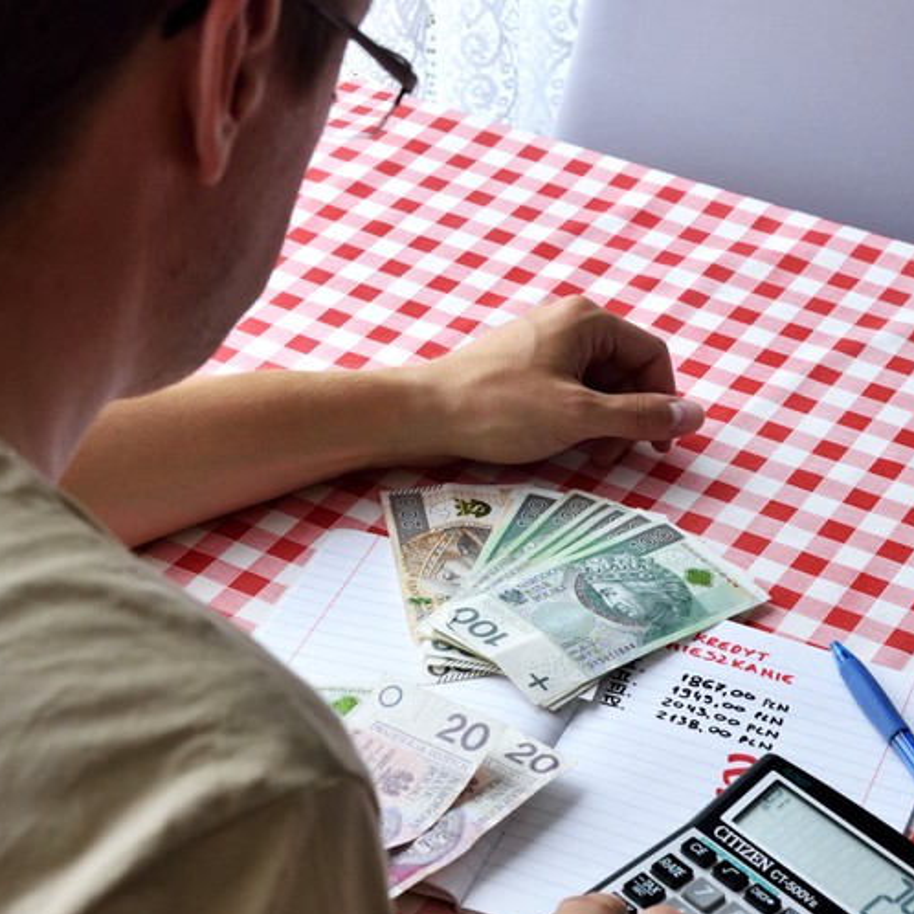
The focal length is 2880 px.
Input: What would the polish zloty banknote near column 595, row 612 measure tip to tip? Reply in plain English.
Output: Approximately 0.14 m.
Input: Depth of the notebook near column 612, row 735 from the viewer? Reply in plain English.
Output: The camera is 1.20 m from the notebook near column 612, row 735.
